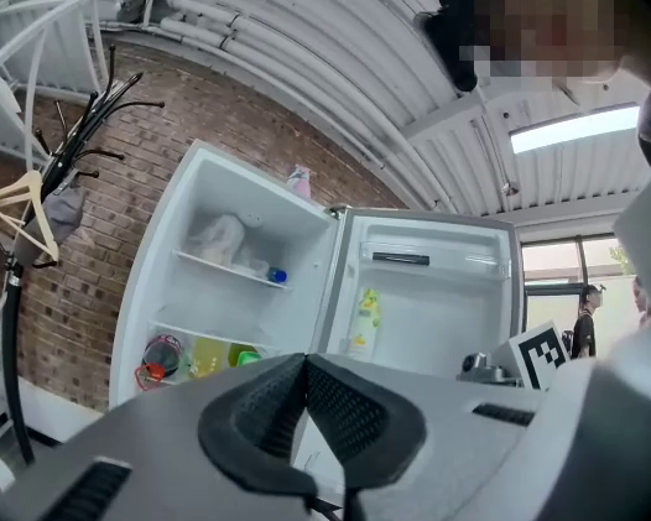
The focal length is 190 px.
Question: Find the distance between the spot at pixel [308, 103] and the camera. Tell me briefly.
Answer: The spot at pixel [308, 103] lies at roughly 1102 mm from the camera.

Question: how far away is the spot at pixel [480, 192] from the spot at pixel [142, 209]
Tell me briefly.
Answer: The spot at pixel [142, 209] and the spot at pixel [480, 192] are 3266 mm apart.

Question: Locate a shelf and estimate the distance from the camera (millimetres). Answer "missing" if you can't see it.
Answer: [228, 270], 578 mm

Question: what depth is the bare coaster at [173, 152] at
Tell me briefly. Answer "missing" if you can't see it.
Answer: missing

